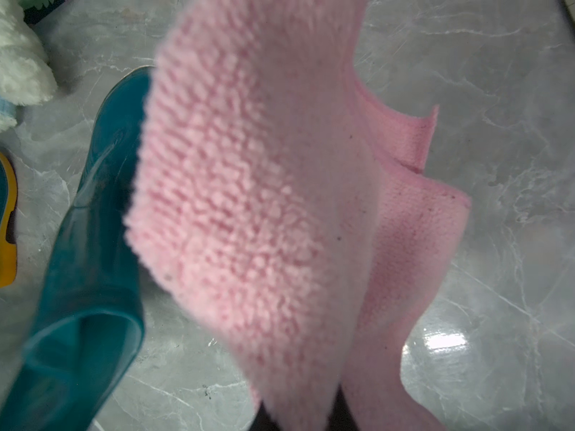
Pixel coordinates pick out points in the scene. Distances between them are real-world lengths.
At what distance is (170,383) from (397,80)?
0.438m

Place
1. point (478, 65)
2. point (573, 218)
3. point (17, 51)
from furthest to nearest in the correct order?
point (17, 51) > point (478, 65) > point (573, 218)

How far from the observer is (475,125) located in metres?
0.221

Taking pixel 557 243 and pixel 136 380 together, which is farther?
pixel 136 380

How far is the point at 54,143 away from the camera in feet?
1.432

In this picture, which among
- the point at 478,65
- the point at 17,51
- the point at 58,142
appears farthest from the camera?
the point at 58,142

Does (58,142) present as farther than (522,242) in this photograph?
Yes

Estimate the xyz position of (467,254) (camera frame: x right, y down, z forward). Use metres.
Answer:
(0.167, 0.033, 0.219)

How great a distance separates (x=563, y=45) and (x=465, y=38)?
3.03 inches

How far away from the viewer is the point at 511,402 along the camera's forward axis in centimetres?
20.4

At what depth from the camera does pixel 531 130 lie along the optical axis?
0.677 ft

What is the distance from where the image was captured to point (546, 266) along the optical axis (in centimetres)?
19.9

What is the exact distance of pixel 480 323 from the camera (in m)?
0.214

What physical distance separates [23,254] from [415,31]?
684mm

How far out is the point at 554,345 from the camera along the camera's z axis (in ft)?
0.641

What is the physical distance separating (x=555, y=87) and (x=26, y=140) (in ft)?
2.517

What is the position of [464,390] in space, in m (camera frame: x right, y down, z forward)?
(0.160, 0.147, 0.216)

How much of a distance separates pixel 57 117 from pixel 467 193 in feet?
2.068

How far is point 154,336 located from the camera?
0.340m

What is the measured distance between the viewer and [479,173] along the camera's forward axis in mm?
218

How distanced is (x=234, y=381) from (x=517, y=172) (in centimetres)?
35.9

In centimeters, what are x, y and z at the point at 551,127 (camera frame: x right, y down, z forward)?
(23.0, -7.1, 20.2)

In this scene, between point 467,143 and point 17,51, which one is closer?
point 467,143
